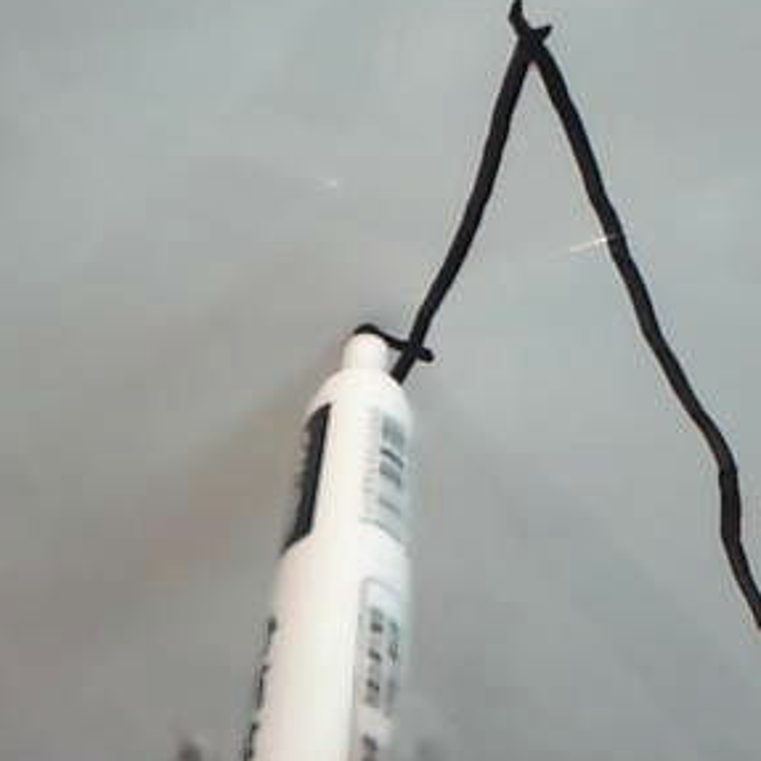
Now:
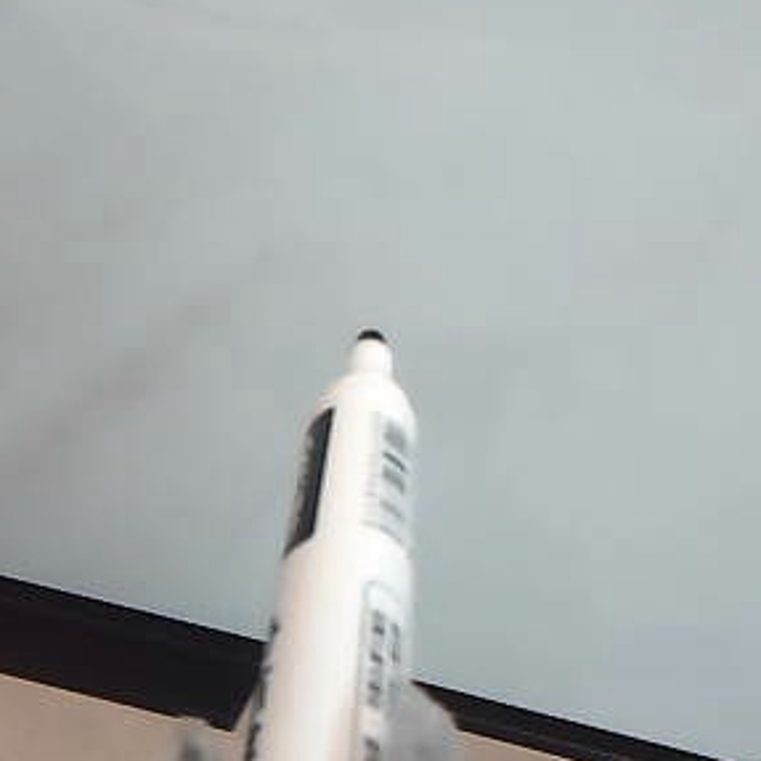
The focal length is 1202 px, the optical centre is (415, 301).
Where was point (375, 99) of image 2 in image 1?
out of view
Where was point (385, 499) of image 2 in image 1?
moved
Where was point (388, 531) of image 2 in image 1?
moved
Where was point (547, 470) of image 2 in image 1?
out of view
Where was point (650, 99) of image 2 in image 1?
out of view
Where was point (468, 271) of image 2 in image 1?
out of view
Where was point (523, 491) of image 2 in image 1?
out of view
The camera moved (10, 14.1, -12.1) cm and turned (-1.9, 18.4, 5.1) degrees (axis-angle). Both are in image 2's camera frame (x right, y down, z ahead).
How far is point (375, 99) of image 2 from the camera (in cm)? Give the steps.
Match in image 1: out of view, so can't triangulate
Depth ≈ 30.7 cm
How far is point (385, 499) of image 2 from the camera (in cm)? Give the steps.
Match in image 1: it moved, so can't triangulate
Depth ≈ 13.2 cm
